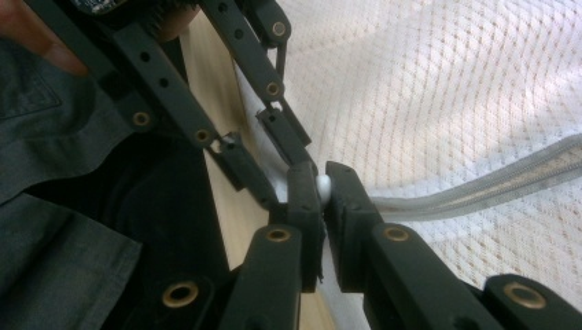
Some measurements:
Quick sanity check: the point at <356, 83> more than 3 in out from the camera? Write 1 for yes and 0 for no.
1
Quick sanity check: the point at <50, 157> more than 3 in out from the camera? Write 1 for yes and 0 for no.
1
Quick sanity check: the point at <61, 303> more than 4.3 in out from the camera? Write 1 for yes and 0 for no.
1
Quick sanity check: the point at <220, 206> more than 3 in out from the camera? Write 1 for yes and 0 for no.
1
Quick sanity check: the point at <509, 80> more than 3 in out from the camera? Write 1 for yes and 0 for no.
1
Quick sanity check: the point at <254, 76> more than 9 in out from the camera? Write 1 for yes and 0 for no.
0
